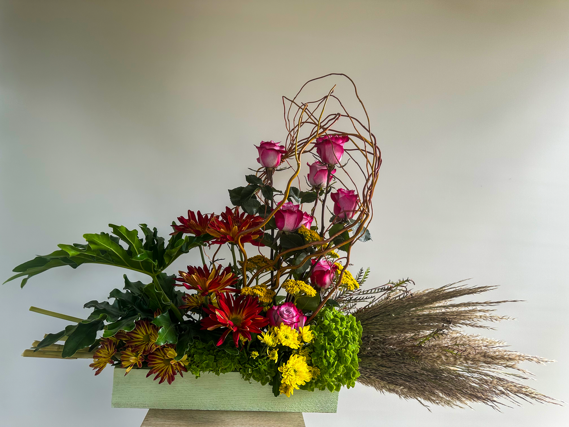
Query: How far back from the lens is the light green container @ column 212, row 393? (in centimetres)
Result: around 82.5 centimetres
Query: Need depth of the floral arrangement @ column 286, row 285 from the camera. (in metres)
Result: around 0.808 metres
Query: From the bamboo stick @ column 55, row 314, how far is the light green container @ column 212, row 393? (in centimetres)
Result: around 30.8 centimetres
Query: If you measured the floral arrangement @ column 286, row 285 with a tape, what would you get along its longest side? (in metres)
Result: around 0.965 metres
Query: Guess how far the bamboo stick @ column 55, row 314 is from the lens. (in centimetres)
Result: around 80.6 centimetres
